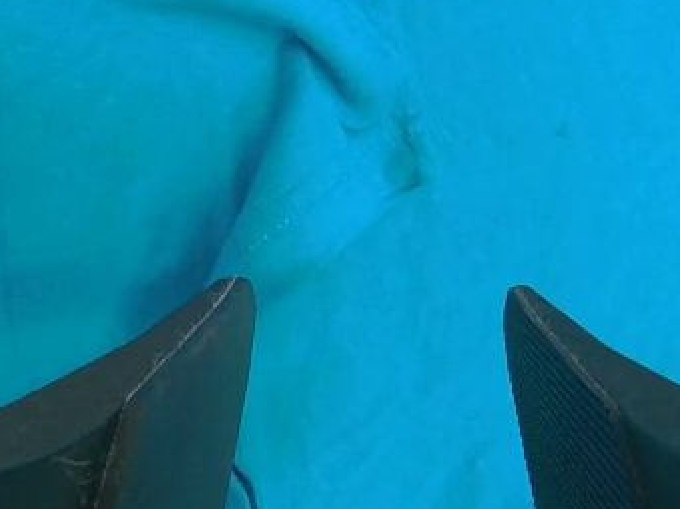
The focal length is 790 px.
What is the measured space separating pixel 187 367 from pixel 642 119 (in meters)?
0.23

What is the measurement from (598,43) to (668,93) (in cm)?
4.1

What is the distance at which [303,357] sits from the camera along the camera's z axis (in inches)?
9.72

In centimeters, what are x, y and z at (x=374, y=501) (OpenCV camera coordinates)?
(1.2, 8.5, 27.6)

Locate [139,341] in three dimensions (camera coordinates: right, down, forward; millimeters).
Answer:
(-28, 12, 112)

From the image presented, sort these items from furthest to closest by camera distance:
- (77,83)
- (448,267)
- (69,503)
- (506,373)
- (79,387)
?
1. (506,373)
2. (448,267)
3. (77,83)
4. (79,387)
5. (69,503)

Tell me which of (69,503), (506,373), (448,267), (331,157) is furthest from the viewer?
(506,373)

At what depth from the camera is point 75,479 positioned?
0.07m

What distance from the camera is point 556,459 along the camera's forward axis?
104 millimetres

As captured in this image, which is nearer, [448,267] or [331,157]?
[331,157]

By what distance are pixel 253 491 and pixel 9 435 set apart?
18.2 centimetres

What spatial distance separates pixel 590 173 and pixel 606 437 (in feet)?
0.69

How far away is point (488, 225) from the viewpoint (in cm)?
26.3

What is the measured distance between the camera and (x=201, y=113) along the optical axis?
0.21 m

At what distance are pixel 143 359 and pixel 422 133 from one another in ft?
0.50

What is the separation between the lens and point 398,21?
0.745 feet

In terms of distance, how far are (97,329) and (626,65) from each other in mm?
195

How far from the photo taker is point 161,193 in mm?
212

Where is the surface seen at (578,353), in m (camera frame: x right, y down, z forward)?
(0.032, 0.013, 0.105)

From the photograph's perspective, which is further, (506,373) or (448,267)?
(506,373)

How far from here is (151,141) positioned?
20.7 centimetres

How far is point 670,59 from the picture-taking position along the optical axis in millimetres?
278

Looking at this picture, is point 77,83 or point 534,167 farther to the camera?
point 534,167
